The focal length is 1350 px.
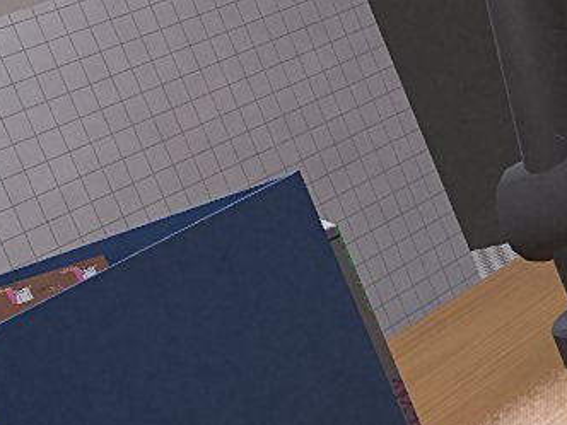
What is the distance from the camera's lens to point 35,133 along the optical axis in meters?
1.42

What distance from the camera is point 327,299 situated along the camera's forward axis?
78.0cm

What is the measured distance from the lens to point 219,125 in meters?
1.56

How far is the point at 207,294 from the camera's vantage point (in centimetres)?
71.8

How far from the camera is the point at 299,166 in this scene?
162.5 centimetres

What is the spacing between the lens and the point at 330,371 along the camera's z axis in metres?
0.77
